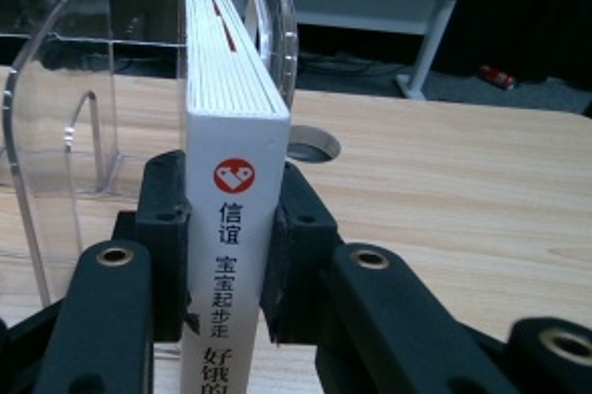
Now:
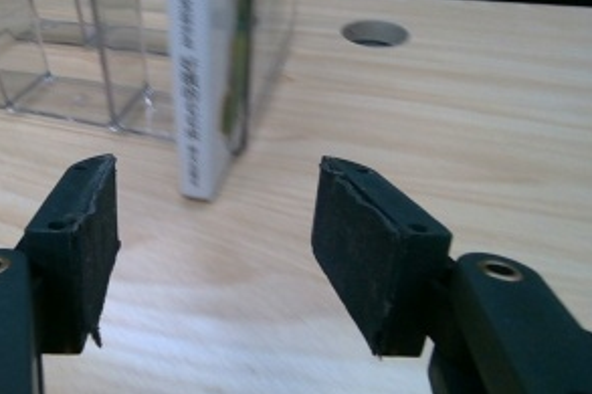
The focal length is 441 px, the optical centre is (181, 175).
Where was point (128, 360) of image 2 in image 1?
out of view
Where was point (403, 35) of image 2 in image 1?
[333, 143]
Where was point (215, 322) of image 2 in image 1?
out of view
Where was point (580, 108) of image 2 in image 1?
[517, 230]
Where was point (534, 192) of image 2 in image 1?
hidden
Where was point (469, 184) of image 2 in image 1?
hidden
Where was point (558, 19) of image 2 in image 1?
[453, 118]
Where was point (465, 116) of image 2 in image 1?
[431, 254]
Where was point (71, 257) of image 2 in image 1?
on the gripper
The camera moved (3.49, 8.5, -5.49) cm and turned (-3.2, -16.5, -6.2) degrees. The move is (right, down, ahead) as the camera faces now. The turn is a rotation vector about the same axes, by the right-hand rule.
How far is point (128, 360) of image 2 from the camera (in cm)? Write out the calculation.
In image 1: out of view, so can't triangulate
Depth by eye ≈ 16.1 cm
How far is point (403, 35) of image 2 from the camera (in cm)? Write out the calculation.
In image 1: (333, 143)
Lens distortion: small
With the camera's turn undone = (333, 143) rotated by (3.2, 16.5, 6.2) degrees = (502, 138)
Disparity in y = 138 - 35 = 103 px
Pixels from centre = 138 - 175 = -37 px
Depth = (focal length * move down - pixels from centre * move ahead) / disparity = (441 * 8.5 - (-37) * (-5.49)) / 103 = (3748.5 - 203.13) / 103 = 3545.37 / 103 = 34.4 cm
